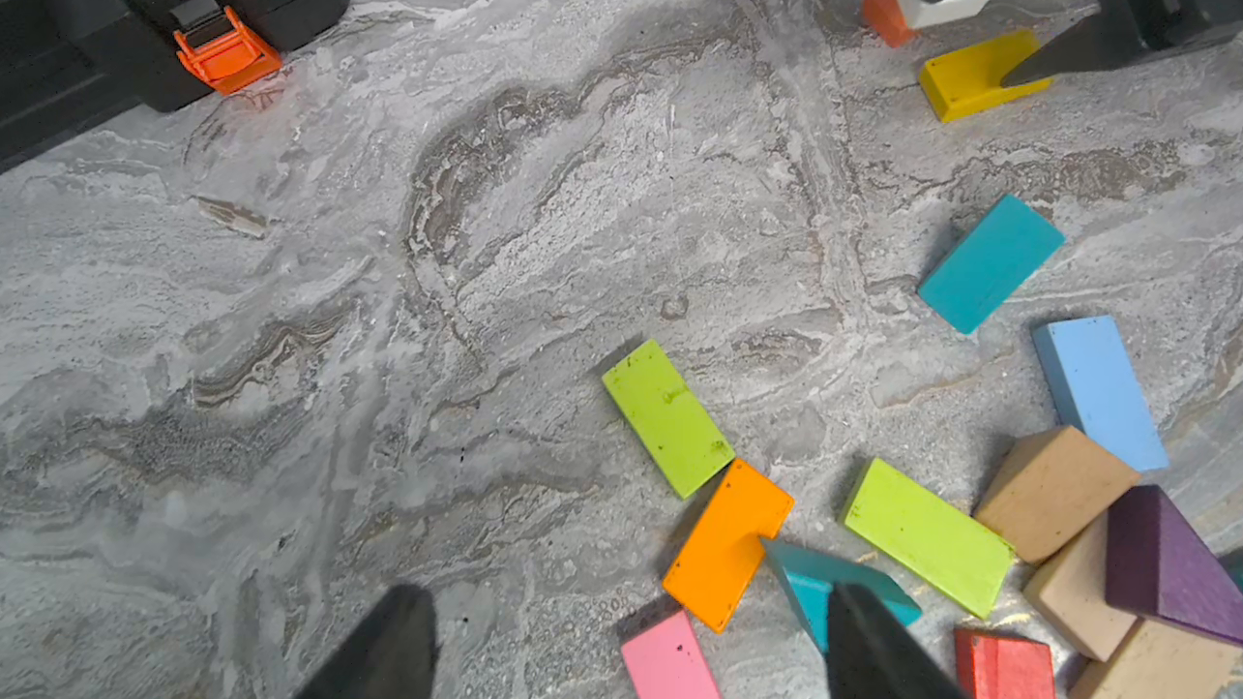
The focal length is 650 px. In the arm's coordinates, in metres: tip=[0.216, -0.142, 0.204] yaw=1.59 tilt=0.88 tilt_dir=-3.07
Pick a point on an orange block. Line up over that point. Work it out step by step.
Orange block: at (712, 571)
Going straight down, the gripper lands at: (660, 577)
Gap right in the image ≈ 0.021 m
Gap up in the image ≈ 0.003 m
Image right, in the arm's axes = (cos(yaw), sin(yaw)) = (cos(1.59), sin(1.59)) = (-0.019, 1.000)
Image up, in the arm's axes = (-sin(yaw), cos(yaw)) = (-1.000, -0.019)
Move = gap right × image right + gap up × image up = 0.021 × (-0.019, 1.000) + 0.003 × (-1.000, -0.019) = (-0.003, 0.021) m
New position = tip + move = (0.216, -0.142) + (-0.003, 0.021) = (0.213, -0.121) m
Distance to move = √((-0.003)² + 0.021²) = 0.021 m
Lined up already (within 0.02 m)? 0.021 ≥ 0.02, so no
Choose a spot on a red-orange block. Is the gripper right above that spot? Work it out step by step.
Red-orange block: at (1002, 668)
Going straight down, the gripper lands at: (660, 577)
Gap right in the image ≈ 0.128 m
Gap up in the image ≈ -0.028 m
Image right, in the arm's axes = (cos(yaw), sin(yaw)) = (cos(1.59), sin(1.59)) = (-0.019, 1.000)
Image up, in the arm's axes = (-sin(yaw), cos(yaw)) = (-1.000, -0.019)
Move = gap right × image right + gap up × image up = 0.128 × (-0.019, 1.000) + (-0.028) × (-1.000, -0.019) = (0.026, 0.129) m
New position = tip + move = (0.216, -0.142) + (0.026, 0.129) = (0.242, -0.013) m
Distance to move = √(0.026² + 0.129²) = 0.132 m
Lined up (within 0.02 m)? 0.132 ≥ 0.02, so no
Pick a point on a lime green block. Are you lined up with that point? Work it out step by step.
Lime green block: at (660, 406)
Going straight down, the gripper lands at: (660, 577)
Gap right in the image ≈ 0.001 m
Gap up in the image ≈ 0.065 m
Image right, in the arm's axes = (cos(yaw), sin(yaw)) = (cos(1.59), sin(1.59)) = (-0.019, 1.000)
Image up, in the arm's axes = (-sin(yaw), cos(yaw)) = (-1.000, -0.019)
Move = gap right × image right + gap up × image up = 0.001 × (-0.019, 1.000) + 0.065 × (-1.000, -0.019) = (-0.065, 0.000) m
New position = tip + move = (0.216, -0.142) + (-0.065, 0.000) = (0.151, -0.142) m
Distance to move = √((-0.065)² + 0.000²) = 0.065 m
Lined up (within 0.02 m)? 0.065 ≥ 0.02, so no
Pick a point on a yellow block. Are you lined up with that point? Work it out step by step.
Yellow block: at (963, 75)
Going straight down, the gripper lands at: (660, 577)
Gap right in the image ≈ 0.159 m
Gap up in the image ≈ 0.218 m
Image right, in the arm's axes = (cos(yaw), sin(yaw)) = (cos(1.59), sin(1.59)) = (-0.019, 1.000)
Image up, in the arm's axes = (-sin(yaw), cos(yaw)) = (-1.000, -0.019)
Move = gap right × image right + gap up × image up = 0.159 × (-0.019, 1.000) + 0.218 × (-1.000, -0.019) = (-0.221, 0.155) m
New position = tip + move = (0.216, -0.142) + (-0.221, 0.155) = (-0.005, 0.013) m
Distance to move = √((-0.221)² + 0.155²) = 0.270 m
Lined up (within 0.02 m)? 0.270 ≥ 0.02, so no
